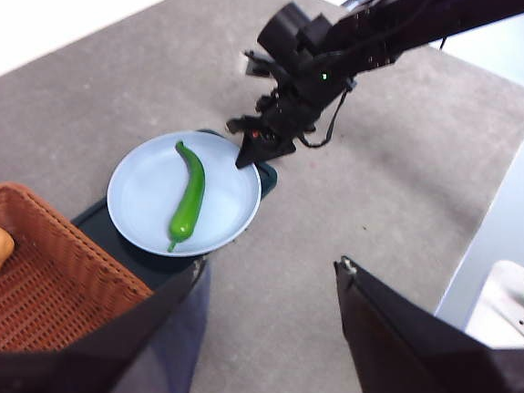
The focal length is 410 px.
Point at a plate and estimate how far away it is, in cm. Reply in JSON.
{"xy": [145, 192], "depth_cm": 58.6}
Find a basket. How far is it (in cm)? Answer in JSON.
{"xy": [40, 278], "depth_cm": 48.0}
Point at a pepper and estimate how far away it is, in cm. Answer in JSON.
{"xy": [188, 200], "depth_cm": 56.1}
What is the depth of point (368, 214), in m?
0.598
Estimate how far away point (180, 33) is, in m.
0.853
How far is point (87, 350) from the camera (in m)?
0.078
